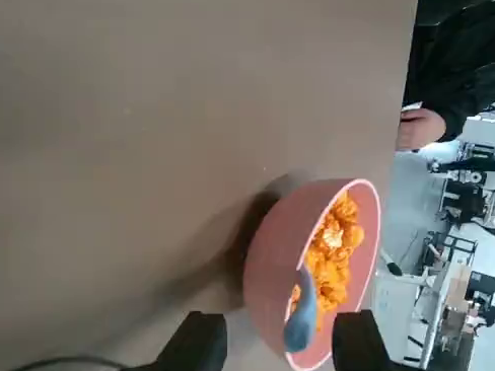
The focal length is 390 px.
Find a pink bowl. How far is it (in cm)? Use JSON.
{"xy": [285, 233], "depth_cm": 22.5}
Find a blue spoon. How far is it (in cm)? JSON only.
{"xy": [300, 324], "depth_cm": 16.3}
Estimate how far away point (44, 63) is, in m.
0.13
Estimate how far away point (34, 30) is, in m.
0.12
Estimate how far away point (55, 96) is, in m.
0.13
